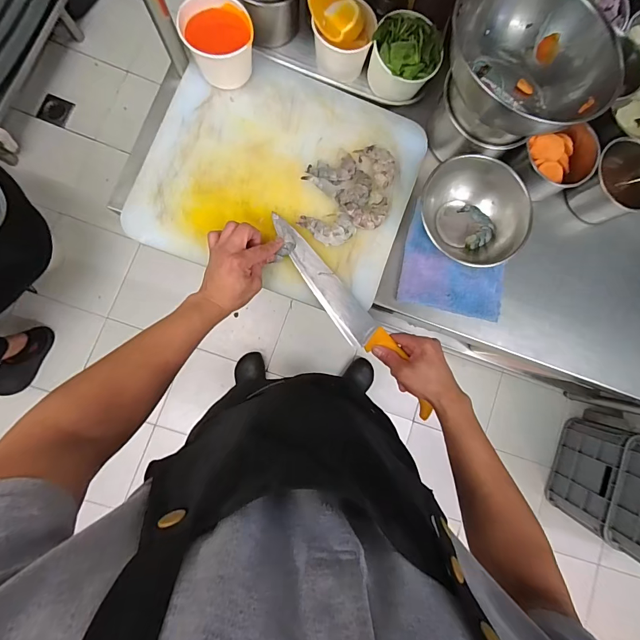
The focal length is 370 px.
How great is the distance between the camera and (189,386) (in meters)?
1.369

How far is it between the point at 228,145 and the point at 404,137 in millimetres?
275

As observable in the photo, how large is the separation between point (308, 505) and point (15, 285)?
1.187 metres

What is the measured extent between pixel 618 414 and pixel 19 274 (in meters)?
1.935

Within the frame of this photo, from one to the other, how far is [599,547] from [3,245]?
2163 millimetres

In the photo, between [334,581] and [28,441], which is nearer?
[334,581]

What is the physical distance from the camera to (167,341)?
429 millimetres

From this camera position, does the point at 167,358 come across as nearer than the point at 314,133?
Yes

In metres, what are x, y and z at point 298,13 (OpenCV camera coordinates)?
(-0.032, -0.494, 0.565)

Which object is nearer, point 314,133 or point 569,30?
point 569,30

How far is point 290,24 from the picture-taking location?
0.570 m

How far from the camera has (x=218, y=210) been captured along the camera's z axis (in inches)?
21.61

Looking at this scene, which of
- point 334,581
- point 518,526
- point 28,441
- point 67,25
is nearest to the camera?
point 334,581

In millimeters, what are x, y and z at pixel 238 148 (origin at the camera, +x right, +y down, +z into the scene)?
(-122, -264, 558)

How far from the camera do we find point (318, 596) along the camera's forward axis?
20.5 centimetres

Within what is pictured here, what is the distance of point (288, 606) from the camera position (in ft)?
0.640

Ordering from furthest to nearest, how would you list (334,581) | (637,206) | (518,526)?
(637,206) > (518,526) > (334,581)

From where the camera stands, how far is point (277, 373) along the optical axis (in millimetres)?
1390

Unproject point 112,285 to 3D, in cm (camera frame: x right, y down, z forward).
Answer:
(-73.0, -13.0, 136.1)

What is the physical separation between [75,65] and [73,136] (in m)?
0.266

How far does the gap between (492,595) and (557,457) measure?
4.481 feet

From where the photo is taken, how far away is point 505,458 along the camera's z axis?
54.57 inches

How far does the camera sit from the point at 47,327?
4.318 feet
